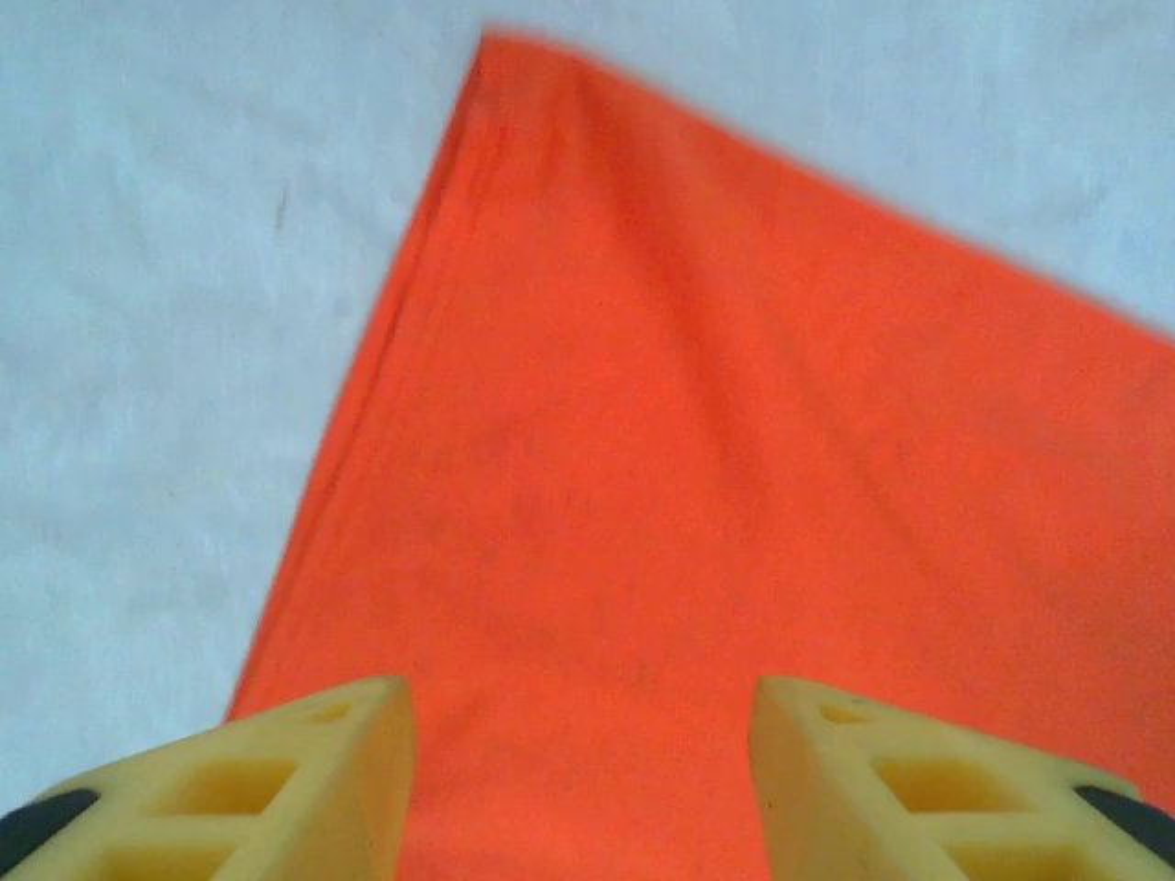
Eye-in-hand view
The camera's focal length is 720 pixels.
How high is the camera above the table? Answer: 27.2 cm.
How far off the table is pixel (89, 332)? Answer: 0.0 cm.
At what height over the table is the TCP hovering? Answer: 17.9 cm.
